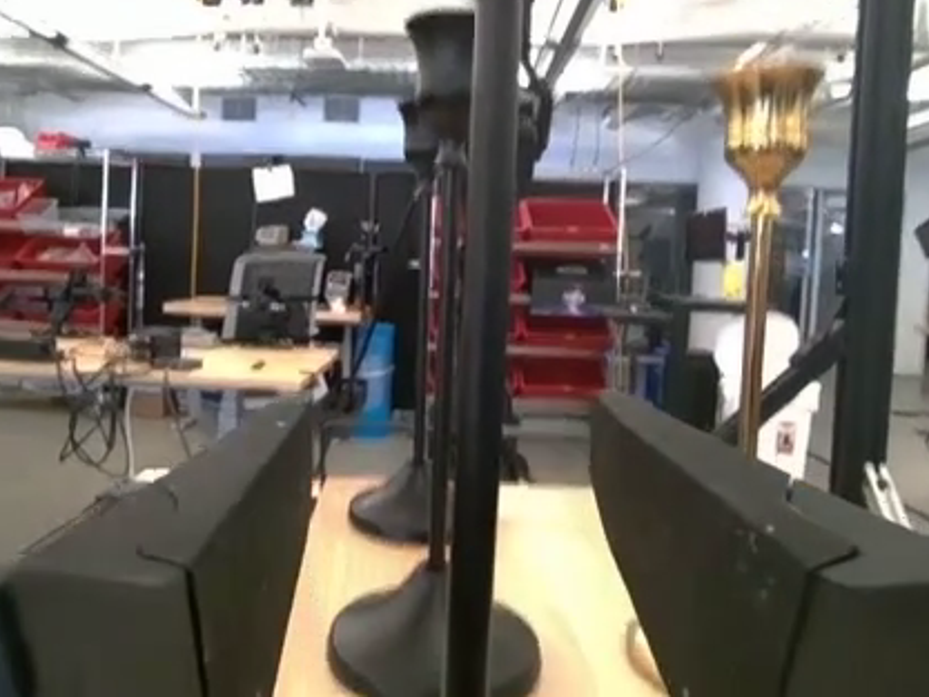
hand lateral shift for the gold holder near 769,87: 10 cm to the right.
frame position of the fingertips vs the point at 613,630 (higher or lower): Higher.
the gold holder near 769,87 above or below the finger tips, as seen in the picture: Above.
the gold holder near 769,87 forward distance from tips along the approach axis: 13 cm.
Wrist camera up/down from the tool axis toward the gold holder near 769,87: Up.
